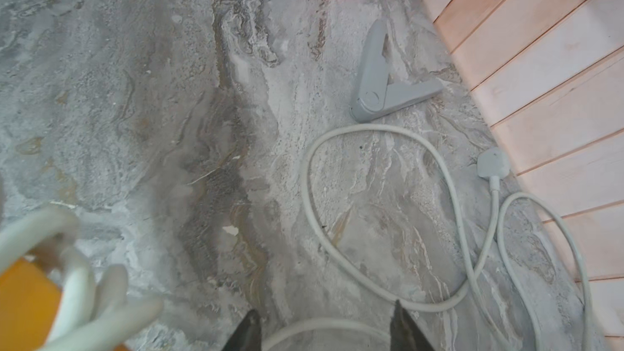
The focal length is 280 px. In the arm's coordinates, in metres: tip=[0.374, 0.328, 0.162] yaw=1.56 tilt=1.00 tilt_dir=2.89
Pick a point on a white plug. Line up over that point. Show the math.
White plug: at (492, 162)
Spot straight below the gripper: (262, 325)
Gap right in the picture ≈ 0.257 m
Gap up in the picture ≈ 0.169 m
Picture right, in the arm's axes = (cos(yaw), sin(yaw)) = (cos(1.56), sin(1.56)) = (0.011, 1.000)
Picture up, in the arm's axes = (-sin(yaw), cos(yaw)) = (-1.000, 0.011)
Move = gap right · picture right + gap up · picture up = 0.257 · (0.011, 1.000) + 0.169 · (-1.000, 0.011) = (-0.166, 0.259) m
Goal = tip + move = (0.374, 0.328) + (-0.166, 0.259) = (0.208, 0.587) m
Length of the move = √((-0.166)² + 0.259²) = 0.308 m
Lined up before moving (within 0.02 m)? 0.308 ≥ 0.02, so no
